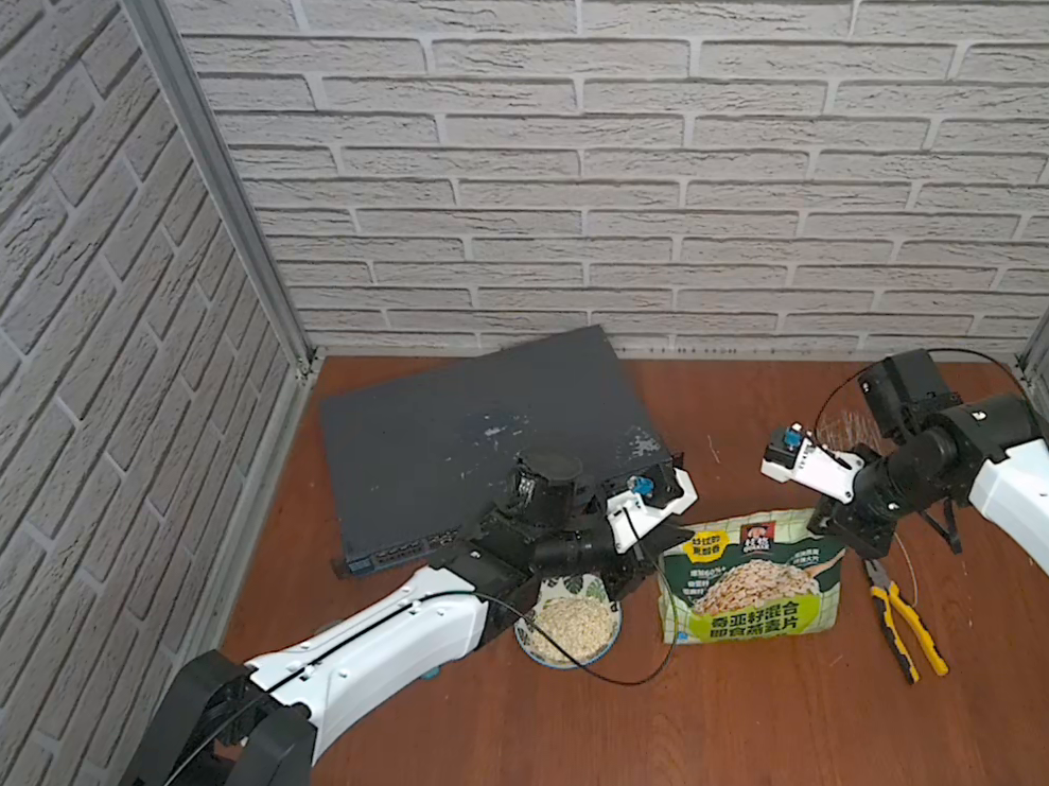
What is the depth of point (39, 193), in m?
0.709
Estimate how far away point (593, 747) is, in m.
0.853
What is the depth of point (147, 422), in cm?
87.7
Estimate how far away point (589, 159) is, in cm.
101.2
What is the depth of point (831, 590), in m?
0.874
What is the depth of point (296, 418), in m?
1.181
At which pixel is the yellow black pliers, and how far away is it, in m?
(888, 596), 0.954 m
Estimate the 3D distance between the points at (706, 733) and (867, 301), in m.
0.697
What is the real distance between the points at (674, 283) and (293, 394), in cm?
63.6
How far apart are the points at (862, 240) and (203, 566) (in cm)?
100.7
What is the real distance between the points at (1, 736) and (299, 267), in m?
0.694
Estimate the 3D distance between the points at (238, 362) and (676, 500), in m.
0.735
